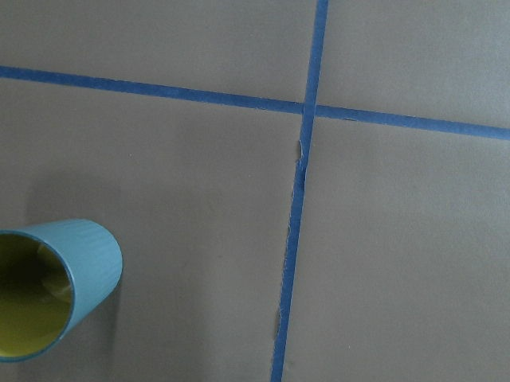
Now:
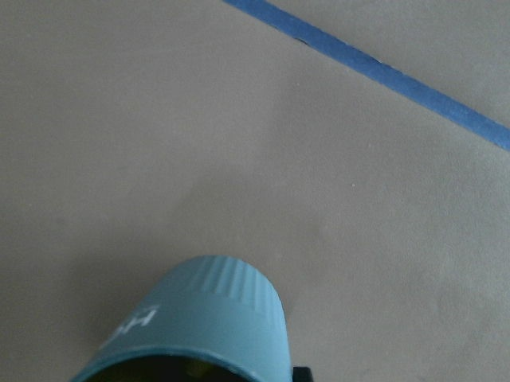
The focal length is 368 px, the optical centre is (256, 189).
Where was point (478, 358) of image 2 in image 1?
[250, 231]
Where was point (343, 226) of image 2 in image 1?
[136, 182]
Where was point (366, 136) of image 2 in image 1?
[128, 125]
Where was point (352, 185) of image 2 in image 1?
[131, 156]
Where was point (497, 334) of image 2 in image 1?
[255, 212]
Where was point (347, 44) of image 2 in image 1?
[95, 78]
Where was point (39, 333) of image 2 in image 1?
out of view
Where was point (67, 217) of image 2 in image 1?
out of view
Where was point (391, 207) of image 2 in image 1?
[159, 160]
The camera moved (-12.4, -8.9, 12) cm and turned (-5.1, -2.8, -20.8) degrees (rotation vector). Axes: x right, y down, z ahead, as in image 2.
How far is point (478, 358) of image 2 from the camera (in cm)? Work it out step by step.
In image 1: (250, 231)
Lens distortion: small
Without the rotation = (250, 231) rotated by (5.1, 2.8, 20.8) degrees = (259, 197)
Disparity in x = 259 - 478 = -219 px
Pixels from centre = 259 - 256 = 3 px
Depth = (focal length · move right - pixels from centre · move ahead) / disparity = (368 · (-12.4) - 3 · 12) / (-219) = (-4563.2 - 36) / (-219) = -4599.2 / (-219) = 21.0 cm
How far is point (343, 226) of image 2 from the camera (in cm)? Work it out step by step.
In image 1: (136, 182)
Lens distortion: small
Without the rotation = (136, 182) rotated by (5.1, 2.8, 20.8) degrees = (170, 111)
Disparity in x = 170 - 343 = -173 px
Pixels from centre = 170 - 256 = -86 px
Depth = (focal length · move right - pixels from centre · move ahead) / disparity = (368 · (-12.4) - (-86) · 12) / (-173) = (-4563.2 - (-1032)) / (-173) = -3531.2 / (-173) = 20.4 cm
